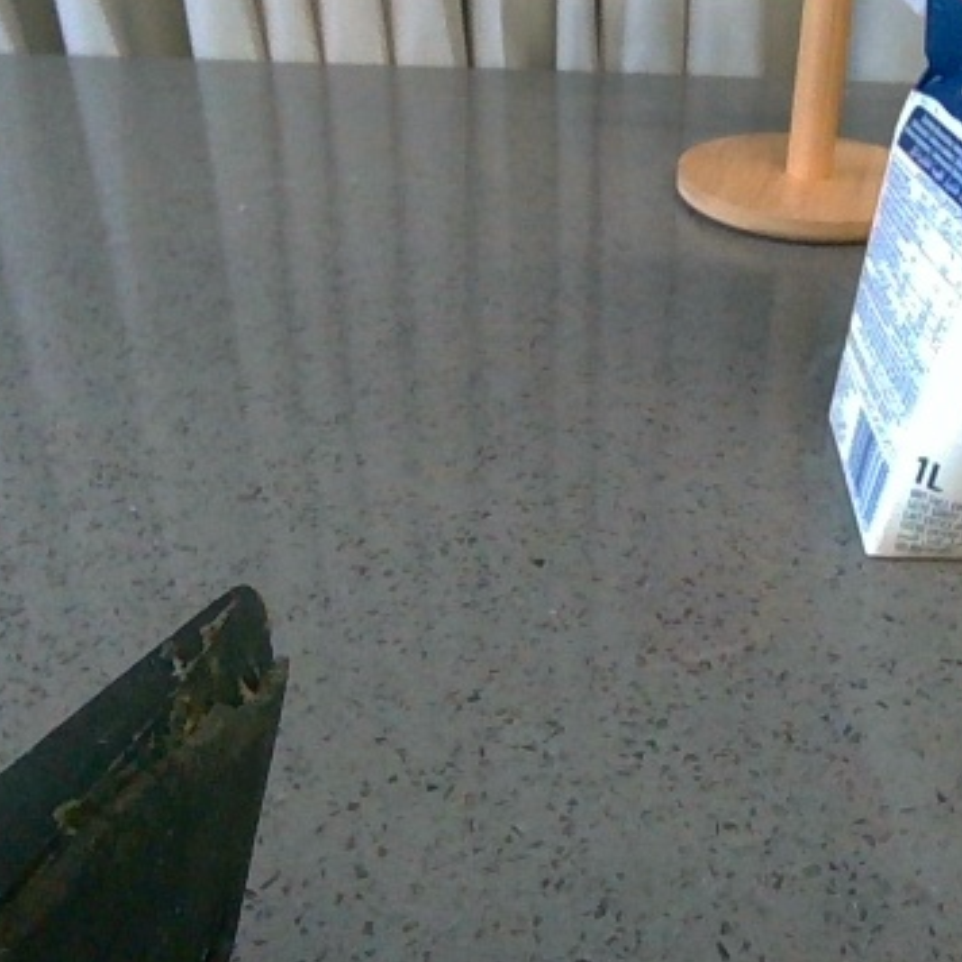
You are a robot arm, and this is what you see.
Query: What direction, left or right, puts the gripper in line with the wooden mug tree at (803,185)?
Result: right
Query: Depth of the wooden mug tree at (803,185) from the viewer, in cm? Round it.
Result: around 51cm
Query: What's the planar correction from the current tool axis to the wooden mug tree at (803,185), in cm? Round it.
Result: right by 8cm; down by 11cm
